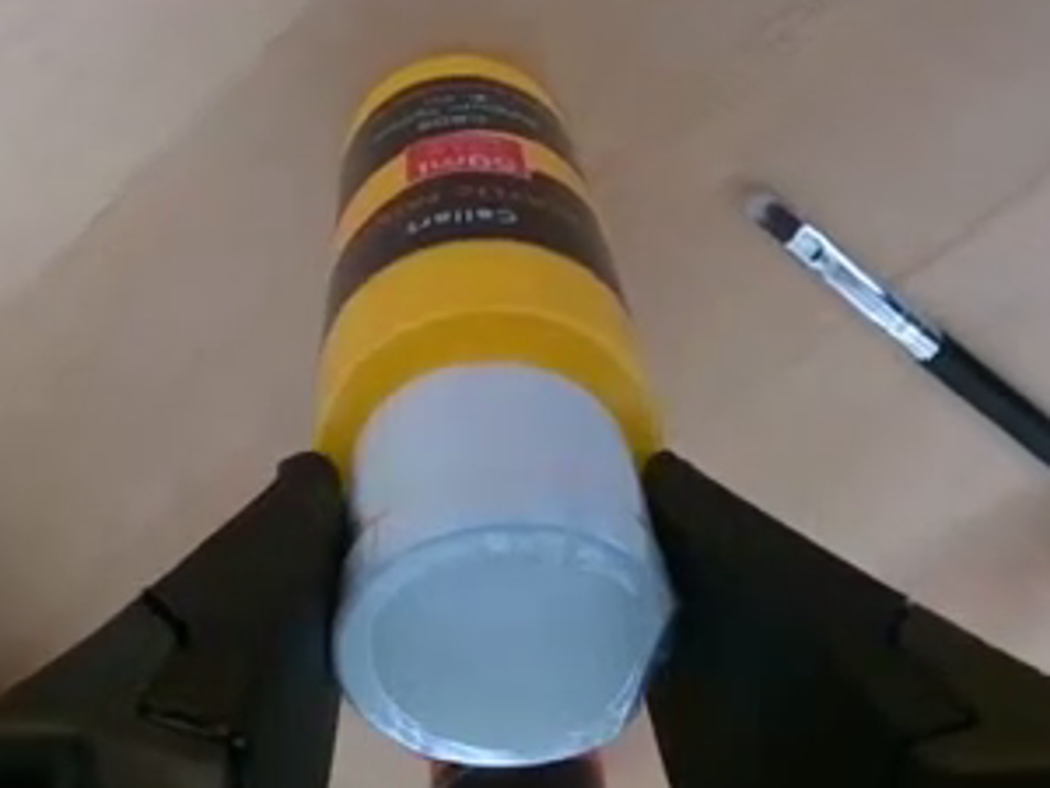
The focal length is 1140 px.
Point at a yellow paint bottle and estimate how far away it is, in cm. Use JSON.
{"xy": [488, 436], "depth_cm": 9.1}
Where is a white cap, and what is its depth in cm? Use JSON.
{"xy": [502, 614], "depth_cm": 8.5}
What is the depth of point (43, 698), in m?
0.061
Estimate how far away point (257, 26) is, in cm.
16.5
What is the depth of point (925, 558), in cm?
20.1
